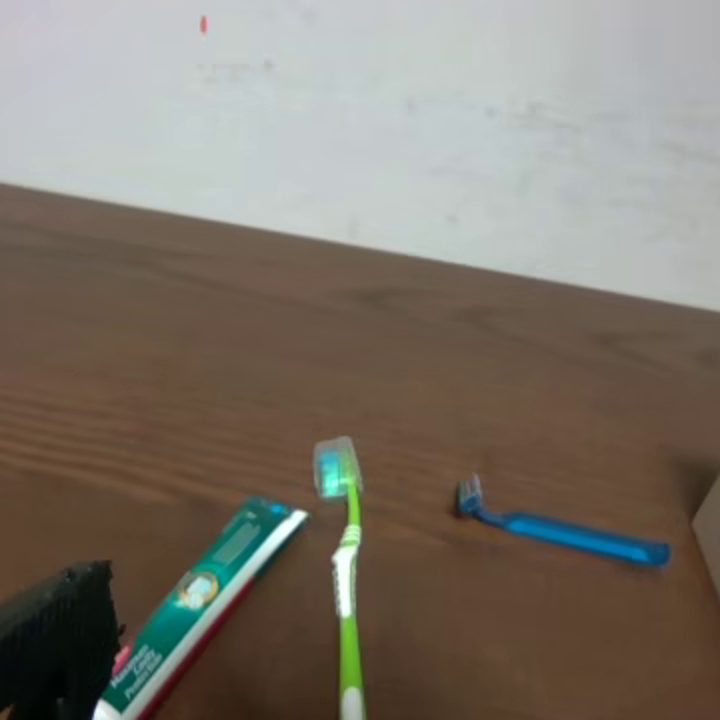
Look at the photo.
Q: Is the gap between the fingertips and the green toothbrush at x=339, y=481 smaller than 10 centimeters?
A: Nope
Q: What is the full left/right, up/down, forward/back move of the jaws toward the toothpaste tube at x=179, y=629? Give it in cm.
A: 8.7 left, 12.3 down, 10.1 forward
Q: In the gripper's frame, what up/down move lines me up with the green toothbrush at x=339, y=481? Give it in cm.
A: 12.9 down
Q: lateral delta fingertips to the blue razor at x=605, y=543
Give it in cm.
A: 9.8 right
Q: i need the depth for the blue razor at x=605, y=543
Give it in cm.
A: 33.1
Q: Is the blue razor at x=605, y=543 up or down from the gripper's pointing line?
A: down
